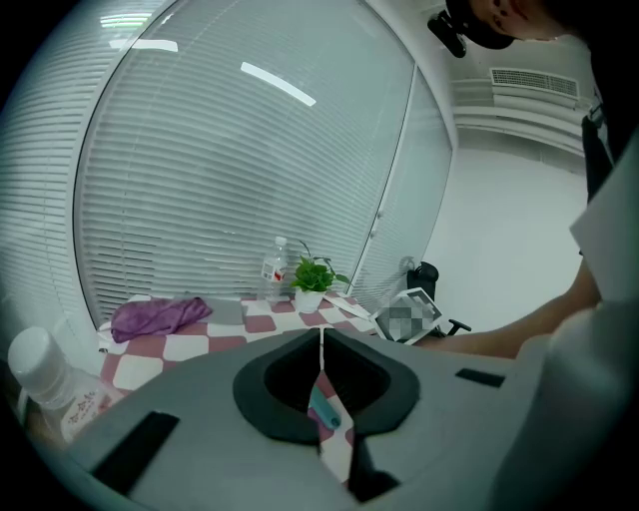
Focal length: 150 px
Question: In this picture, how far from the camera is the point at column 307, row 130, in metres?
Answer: roughly 0.406 metres

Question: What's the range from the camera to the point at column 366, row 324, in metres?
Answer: roughly 0.525 metres

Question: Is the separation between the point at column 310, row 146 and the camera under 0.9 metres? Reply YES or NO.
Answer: YES

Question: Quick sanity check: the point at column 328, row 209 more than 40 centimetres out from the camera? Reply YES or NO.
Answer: YES

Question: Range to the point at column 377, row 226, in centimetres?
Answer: roughly 75.7 centimetres

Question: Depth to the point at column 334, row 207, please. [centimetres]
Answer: roughly 58.0 centimetres

